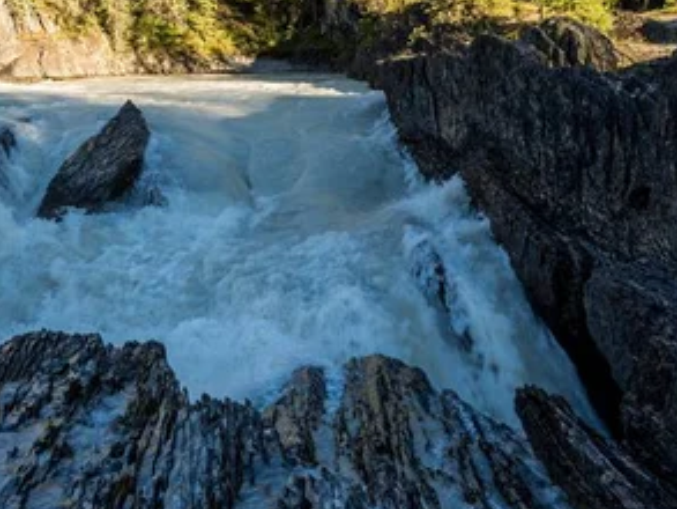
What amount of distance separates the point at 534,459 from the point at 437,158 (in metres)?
9.86

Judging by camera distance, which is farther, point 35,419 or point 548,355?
point 548,355

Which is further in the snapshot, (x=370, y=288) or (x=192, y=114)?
(x=192, y=114)

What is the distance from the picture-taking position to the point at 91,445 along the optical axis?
9.29m

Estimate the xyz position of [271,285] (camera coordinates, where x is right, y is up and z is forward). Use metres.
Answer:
(-1.22, -0.57, 15.51)

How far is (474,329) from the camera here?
1444 centimetres

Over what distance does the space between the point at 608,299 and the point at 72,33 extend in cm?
3493

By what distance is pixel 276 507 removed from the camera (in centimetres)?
834

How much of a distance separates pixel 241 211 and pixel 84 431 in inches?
393

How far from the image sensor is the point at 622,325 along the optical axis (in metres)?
12.2

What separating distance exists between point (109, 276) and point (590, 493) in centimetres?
966

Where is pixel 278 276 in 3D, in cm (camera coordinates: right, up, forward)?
(-111, -41, 1579)

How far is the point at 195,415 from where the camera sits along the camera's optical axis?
9.99 metres

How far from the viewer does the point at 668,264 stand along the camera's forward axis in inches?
455

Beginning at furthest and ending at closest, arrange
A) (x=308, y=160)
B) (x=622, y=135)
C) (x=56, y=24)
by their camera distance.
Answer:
(x=56, y=24)
(x=308, y=160)
(x=622, y=135)

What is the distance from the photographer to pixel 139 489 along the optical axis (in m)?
8.29

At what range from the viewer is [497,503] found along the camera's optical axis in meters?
10.0

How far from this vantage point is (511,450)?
11324 mm

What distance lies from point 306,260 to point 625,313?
20.2 ft

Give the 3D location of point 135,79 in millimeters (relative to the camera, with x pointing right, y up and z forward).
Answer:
(-8871, 7587, 37373)

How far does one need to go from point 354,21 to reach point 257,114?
56.8 ft

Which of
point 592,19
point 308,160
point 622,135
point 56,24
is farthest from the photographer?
point 56,24

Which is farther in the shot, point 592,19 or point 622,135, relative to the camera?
point 592,19
